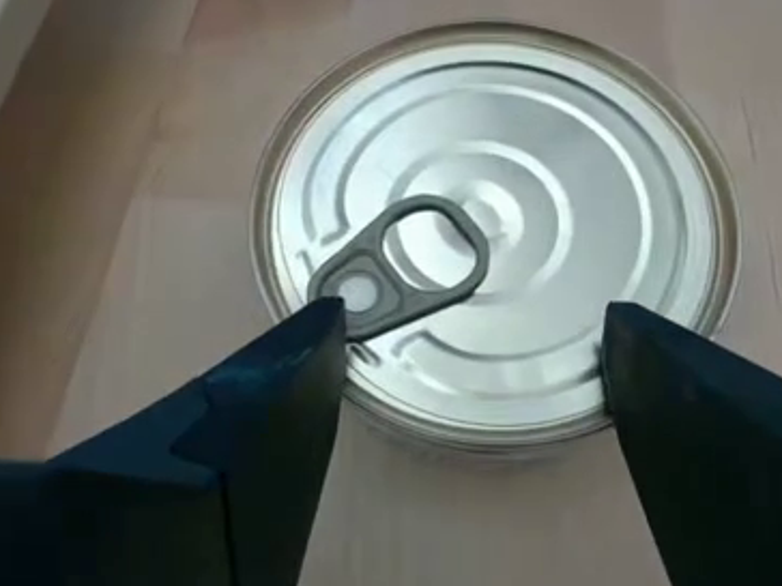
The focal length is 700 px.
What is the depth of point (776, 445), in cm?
6.4
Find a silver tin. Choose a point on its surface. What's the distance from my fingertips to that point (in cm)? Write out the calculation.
Where the fingertips would meet: at (476, 337), depth ≈ 11.0 cm
Silver tin: at (495, 116), depth ≈ 13.5 cm
Forward = object depth - fingertip depth = 13.5 - 11.0 = 2.5 cm
Right of the fingertips ≈ 0.6 cm
Down from the fingertips ≈ -3.8 cm
Distance = sqrt(forward^2 + right^2 + down^2) = sqrt(2.5^2 + 0.6^2 + (-3.8)^2) = 4.6 cm
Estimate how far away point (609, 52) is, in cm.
13.8
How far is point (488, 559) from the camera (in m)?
0.128
